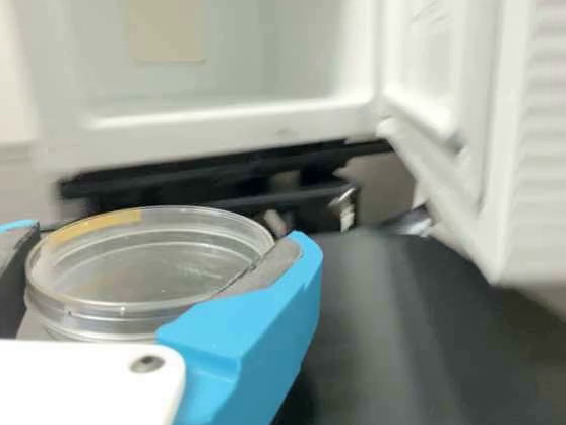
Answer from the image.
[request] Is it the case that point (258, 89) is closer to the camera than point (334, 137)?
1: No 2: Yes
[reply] 1
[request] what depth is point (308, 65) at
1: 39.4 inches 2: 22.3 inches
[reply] 2
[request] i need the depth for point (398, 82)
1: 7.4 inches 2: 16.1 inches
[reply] 2
